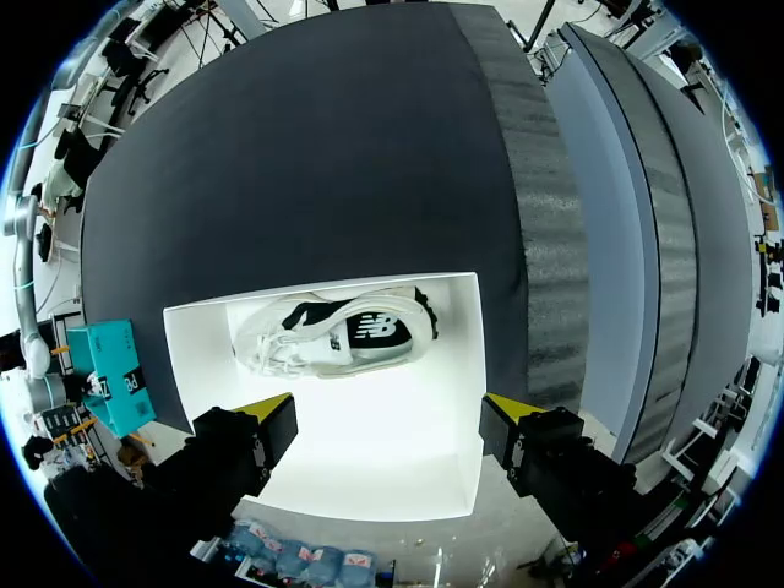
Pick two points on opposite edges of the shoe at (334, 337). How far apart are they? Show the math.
Physical size ≈ 8.9 cm
Edge pixels: (332, 301), (337, 377)
Size in pixels = √((337 - 332)² + (377 - 301)²) = 76 px
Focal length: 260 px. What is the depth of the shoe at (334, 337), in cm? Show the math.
Distance = focal length · physical size / size in pixels = 260 · 8.9 / 76 = 30.4 cm
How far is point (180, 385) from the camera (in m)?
0.257
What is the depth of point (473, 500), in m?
0.235
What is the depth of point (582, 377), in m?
0.346
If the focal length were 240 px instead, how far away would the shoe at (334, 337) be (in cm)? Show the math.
Distance = focal length · physical size / size in pixels = 240 · 8.9 / 76 = 28.1 cm
